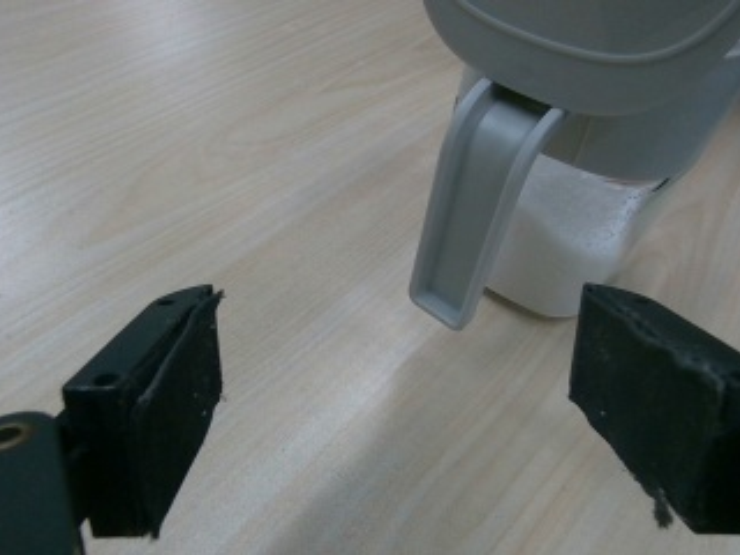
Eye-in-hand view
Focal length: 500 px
<question>So how far away from us is pixel (648, 179) in this picture, in cm?</question>
<answer>14.1 centimetres</answer>
<question>Compute the norm of the vector from pixel (283, 313) to pixel (648, 179). In cm, please.</question>
<answer>12.8 centimetres</answer>
<question>Of pixel (112, 502) and pixel (283, 313), which one is farther from the camera?</question>
<answer>pixel (283, 313)</answer>
<question>Relative to the camera, is pixel (234, 412) nearer than pixel (676, 408)? Write 1 for yes and 0 for no.</question>
<answer>0</answer>
<question>Given 20 centimetres, is pixel (172, 415) nearer the camera than that? Write 1 for yes and 0 for no.</question>
<answer>1</answer>
<question>Where along the depth axis is pixel (646, 156), counting from the camera, in cm?</question>
<answer>13.5 centimetres</answer>
